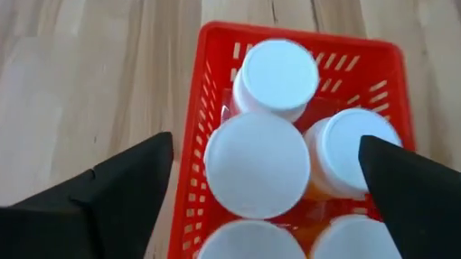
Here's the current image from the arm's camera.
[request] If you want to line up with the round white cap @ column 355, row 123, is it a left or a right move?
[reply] right
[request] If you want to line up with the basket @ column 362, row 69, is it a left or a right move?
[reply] right
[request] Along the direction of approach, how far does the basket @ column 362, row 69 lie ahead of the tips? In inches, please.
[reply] 3.1 inches
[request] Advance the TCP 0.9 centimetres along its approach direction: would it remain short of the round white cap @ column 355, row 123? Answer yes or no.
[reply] yes
